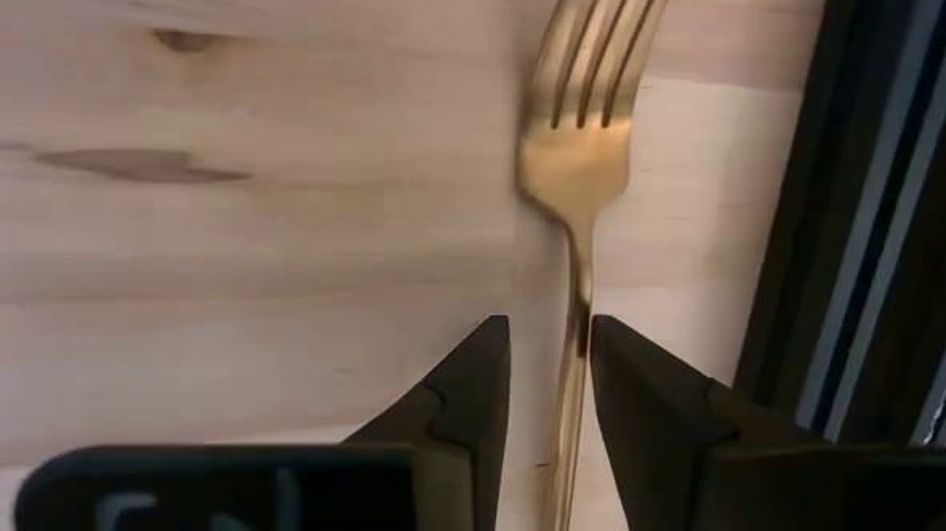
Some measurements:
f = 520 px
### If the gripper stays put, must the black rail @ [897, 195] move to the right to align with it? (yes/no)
no

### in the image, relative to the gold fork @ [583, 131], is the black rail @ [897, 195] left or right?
right

